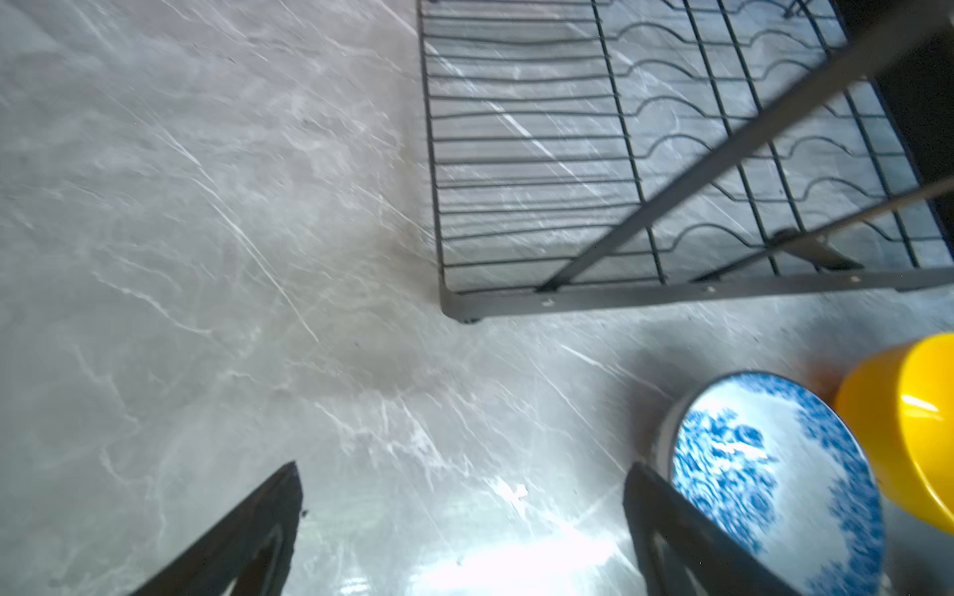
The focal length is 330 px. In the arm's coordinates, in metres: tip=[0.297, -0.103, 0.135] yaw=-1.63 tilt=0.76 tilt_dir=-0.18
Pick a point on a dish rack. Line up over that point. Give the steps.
Dish rack: pixel (661, 104)
Spot straight below the gripper: (439, 437)
Error right in the image ≈ 0.190 m
Error up in the image ≈ 0.252 m
Image right, in the arm's axes = (cos(yaw), sin(yaw)) = (cos(-1.63), sin(-1.63)) = (-0.059, -0.998)
Image up, in the arm's axes = (-sin(yaw), cos(yaw)) = (0.998, -0.059)
Move = error right · image right + error up · image up = 0.190 · (-0.059, -0.998) + 0.252 · (0.998, -0.059) = (0.240, -0.204) m
Target = tip + move = (0.297, -0.103) + (0.240, -0.204) = (0.537, -0.307) m
Length of the move = √(0.240² + (-0.204)²) = 0.315 m
Already lined up (within 0.02 m)? 0.315 ≥ 0.02, so no
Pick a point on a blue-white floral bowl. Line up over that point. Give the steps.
Blue-white floral bowl: pixel (756, 454)
Spot straight below the gripper: (439, 437)
Error right in the image ≈ 0.196 m
Error up in the image ≈ -0.010 m
Image right, in the arm's axes = (cos(yaw), sin(yaw)) = (cos(-1.63), sin(-1.63)) = (-0.059, -0.998)
Image up, in the arm's axes = (-sin(yaw), cos(yaw)) = (0.998, -0.059)
Move = error right · image right + error up · image up = 0.196 · (-0.059, -0.998) + (-0.010) · (0.998, -0.059) = (-0.022, -0.195) m
Target = tip + move = (0.297, -0.103) + (-0.022, -0.195) = (0.275, -0.298) m
Length of the move = √((-0.022)² + (-0.195)²) = 0.196 m
Already lined up (within 0.02 m)? 0.196 ≥ 0.02, so no
